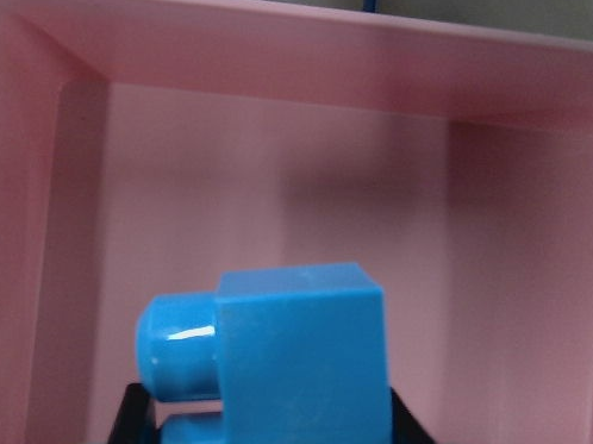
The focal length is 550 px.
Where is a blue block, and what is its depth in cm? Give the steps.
Pixel: (285, 343)
Edges: (151, 392), (386, 376)
Apparent size = √((386 − 151)² + (392 − 376)²) = 236 px
True size ≈ 5.4 cm
Depth = focal length × true size ÷ apparent size = 550 × 5.4 ÷ 236 = 12.6 cm
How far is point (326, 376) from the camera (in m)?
0.120
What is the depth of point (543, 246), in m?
0.300
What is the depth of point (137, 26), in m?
0.212
